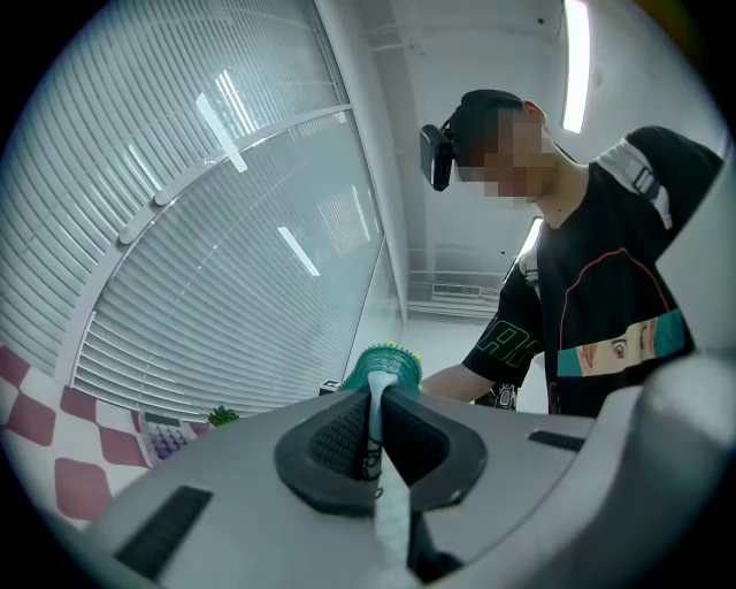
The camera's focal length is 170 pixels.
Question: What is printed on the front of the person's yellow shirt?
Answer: The shirt is black rather than yellow, and it has a printed strip showing part of a cartoon-style face.

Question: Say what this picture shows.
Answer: A fisheye view past a gripper holding something green and whitish, with a person in a black T-shirt and a head-mounted device standing over it.

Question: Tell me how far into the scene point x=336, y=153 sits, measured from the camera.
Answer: About 74.8 cm

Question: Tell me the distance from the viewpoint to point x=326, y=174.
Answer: About 70.5 cm

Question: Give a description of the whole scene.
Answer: A person in a dark cap and black T-shirt, with a device strapped to their head and their face blurred out, stands on the right of a bright room with white walls and ceiling lights. On the left are large glass panels with closed white blinds, above a red and white checkered surface. A grey and black gripper in the foreground holds a green, bumpy object with a whitish strip.

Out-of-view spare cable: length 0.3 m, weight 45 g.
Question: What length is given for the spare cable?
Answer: The spare cable's length is given as 0.3 m.

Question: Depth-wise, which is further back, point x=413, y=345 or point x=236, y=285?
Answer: Point x=413, y=345

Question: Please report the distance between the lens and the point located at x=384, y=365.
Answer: About 10.4 cm

